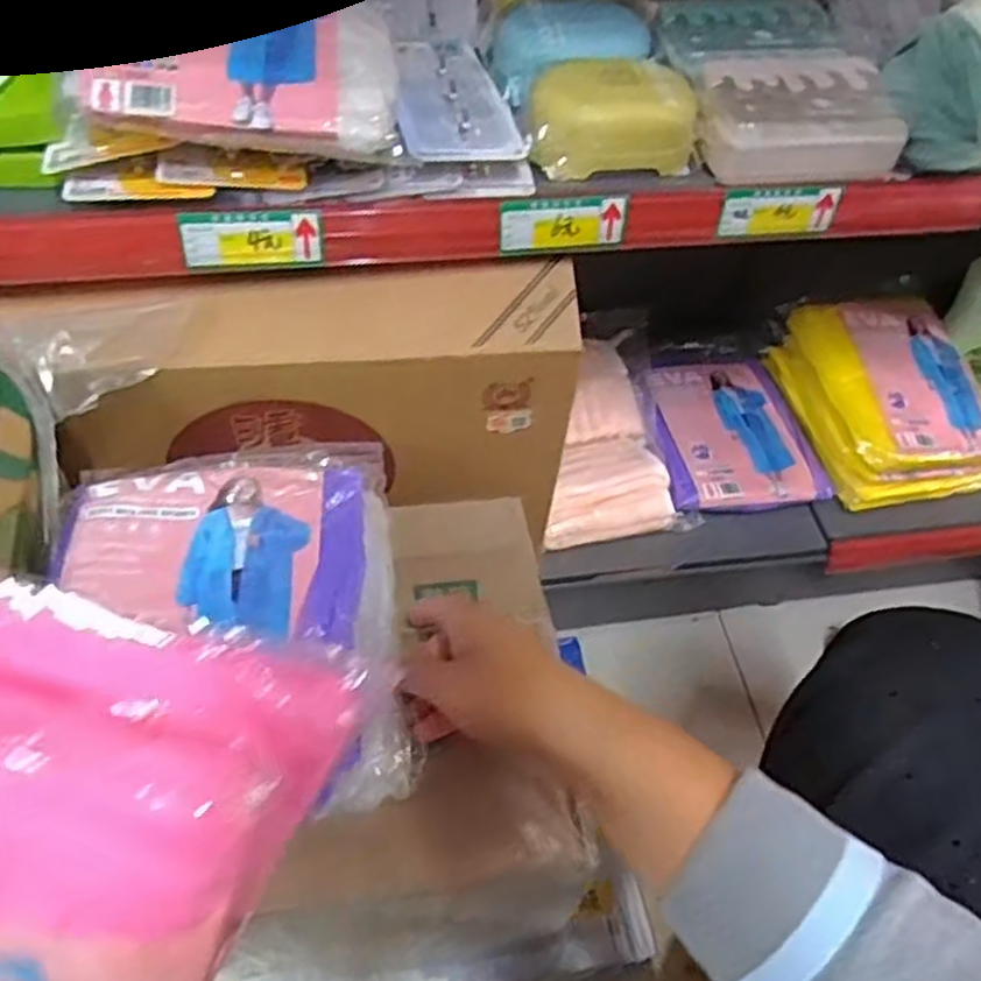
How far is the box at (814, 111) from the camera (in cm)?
60.8
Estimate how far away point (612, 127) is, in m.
0.574
